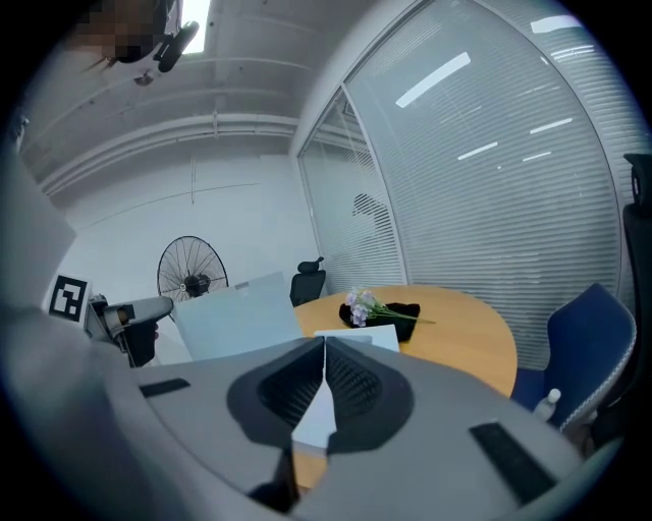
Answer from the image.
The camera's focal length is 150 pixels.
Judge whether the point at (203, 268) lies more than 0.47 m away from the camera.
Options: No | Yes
Yes
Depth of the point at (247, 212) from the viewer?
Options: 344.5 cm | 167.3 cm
167.3 cm
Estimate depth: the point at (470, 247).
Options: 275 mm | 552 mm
552 mm
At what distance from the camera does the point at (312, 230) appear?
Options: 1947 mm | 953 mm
1947 mm
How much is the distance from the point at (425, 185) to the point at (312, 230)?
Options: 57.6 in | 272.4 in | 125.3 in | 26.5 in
57.6 in
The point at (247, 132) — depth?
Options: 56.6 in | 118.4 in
56.6 in
